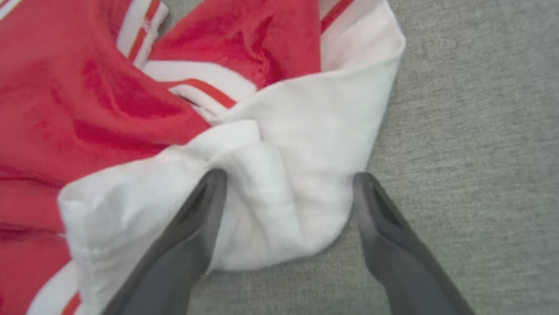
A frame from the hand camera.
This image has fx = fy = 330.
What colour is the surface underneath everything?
The surface is grey.
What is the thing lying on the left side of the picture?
A crumpled piece of clothing or fabric
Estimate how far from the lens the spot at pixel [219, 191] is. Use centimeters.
9.5 centimeters
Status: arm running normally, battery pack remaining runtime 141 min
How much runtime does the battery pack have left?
The battery pack has 141 min of runtime left.
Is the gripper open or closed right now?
The gripper is open, with a gap between its two fingers.
